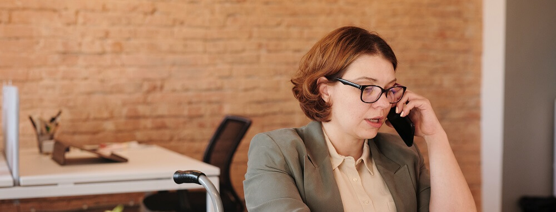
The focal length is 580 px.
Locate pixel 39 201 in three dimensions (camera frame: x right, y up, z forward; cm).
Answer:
(-156, -63, 376)

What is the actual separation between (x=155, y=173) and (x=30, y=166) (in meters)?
0.68

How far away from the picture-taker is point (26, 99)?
3672 mm

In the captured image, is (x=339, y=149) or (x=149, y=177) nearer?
(x=339, y=149)

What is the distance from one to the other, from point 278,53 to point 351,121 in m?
2.67

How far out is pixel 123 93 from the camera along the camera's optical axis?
385 centimetres

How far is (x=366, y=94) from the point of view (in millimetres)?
1456

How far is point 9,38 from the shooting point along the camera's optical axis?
11.7 ft

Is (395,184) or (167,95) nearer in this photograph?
(395,184)

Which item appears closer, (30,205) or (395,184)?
(395,184)

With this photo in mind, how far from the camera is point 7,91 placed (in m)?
2.84

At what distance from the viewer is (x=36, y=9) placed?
3.63 metres

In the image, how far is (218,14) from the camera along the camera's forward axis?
157 inches

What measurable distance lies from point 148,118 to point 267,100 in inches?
33.5

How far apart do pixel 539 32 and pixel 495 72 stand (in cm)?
42

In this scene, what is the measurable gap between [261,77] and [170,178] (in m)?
1.73

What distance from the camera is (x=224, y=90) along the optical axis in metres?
4.05

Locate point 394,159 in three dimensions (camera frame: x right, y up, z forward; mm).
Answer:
(322, -147, 1593)

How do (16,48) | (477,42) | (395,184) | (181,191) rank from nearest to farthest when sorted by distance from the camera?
(395,184) → (181,191) → (16,48) → (477,42)

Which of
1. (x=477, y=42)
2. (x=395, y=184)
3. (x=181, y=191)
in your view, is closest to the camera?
(x=395, y=184)

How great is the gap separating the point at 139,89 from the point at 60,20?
66 centimetres

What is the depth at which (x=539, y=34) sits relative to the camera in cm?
402

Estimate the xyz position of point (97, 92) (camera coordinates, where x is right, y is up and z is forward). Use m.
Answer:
(-1.19, 0.09, 3.80)
